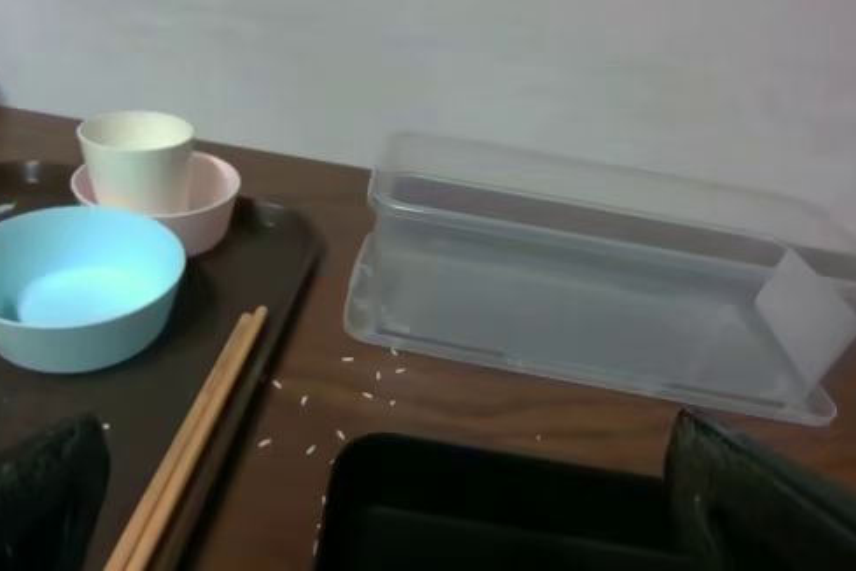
The black tray at pixel (251, 274) is how far from the light blue bowl at pixel (69, 274)? Measure in centimetres.
11.8

To grasp the small white cup at pixel (126, 179), what opening width is needed? Measure in centimetres.
6.3

